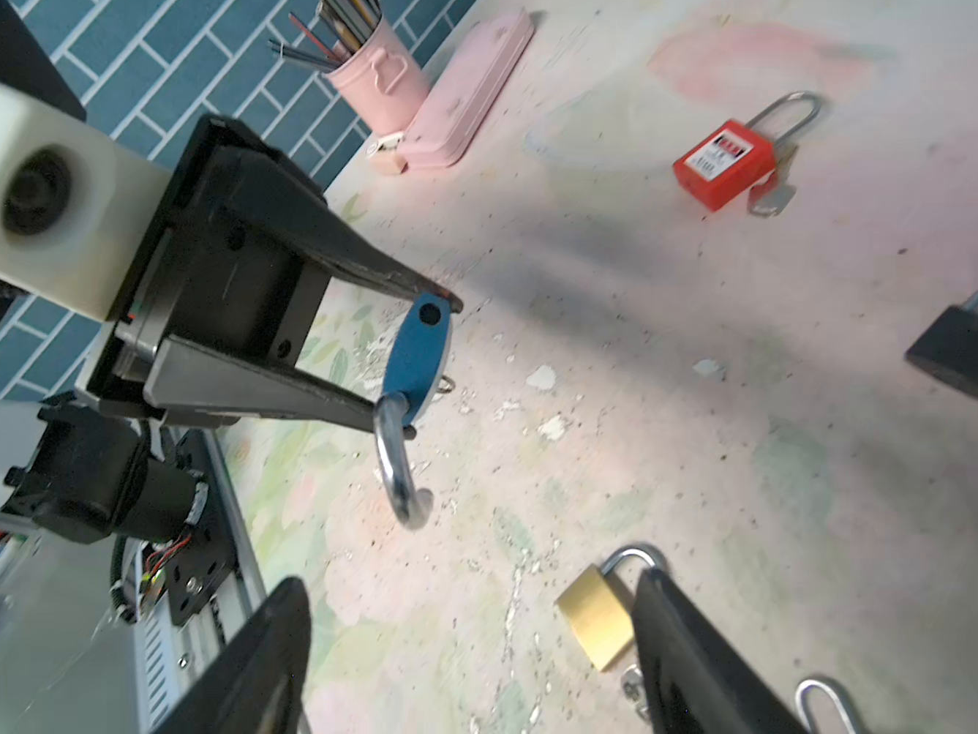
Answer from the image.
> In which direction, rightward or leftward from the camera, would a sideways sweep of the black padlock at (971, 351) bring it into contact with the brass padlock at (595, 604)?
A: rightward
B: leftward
B
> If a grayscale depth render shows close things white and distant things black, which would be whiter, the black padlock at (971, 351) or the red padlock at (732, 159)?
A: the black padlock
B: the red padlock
A
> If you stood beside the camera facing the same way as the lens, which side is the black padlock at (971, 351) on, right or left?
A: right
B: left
A
